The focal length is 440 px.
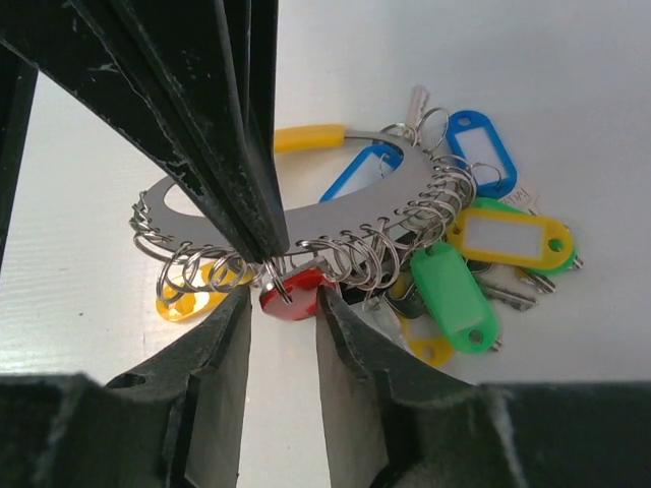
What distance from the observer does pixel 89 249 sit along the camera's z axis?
223 millimetres

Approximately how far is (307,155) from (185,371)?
0.535ft

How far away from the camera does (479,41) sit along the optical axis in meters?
0.233

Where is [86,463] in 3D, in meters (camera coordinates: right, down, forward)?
(-0.019, 0.017, 0.033)

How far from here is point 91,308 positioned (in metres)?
0.213

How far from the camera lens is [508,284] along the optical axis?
0.193m

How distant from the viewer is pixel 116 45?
0.238 feet

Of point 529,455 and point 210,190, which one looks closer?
point 529,455

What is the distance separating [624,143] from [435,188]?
3.80 inches

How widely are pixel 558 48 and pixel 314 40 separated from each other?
0.410 ft

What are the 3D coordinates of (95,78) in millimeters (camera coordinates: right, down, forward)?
(-42, -30, 76)

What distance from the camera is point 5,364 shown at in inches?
8.22

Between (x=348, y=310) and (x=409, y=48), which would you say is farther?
(x=409, y=48)

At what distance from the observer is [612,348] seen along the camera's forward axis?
0.181 metres

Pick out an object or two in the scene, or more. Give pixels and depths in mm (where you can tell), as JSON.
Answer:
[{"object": "keyring", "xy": [361, 198]}, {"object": "red tag", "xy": [295, 295], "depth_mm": 135}, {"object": "orange-yellow band", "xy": [310, 137]}]

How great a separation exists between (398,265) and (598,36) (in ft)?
0.537

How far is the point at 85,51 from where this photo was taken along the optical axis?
2.84 inches
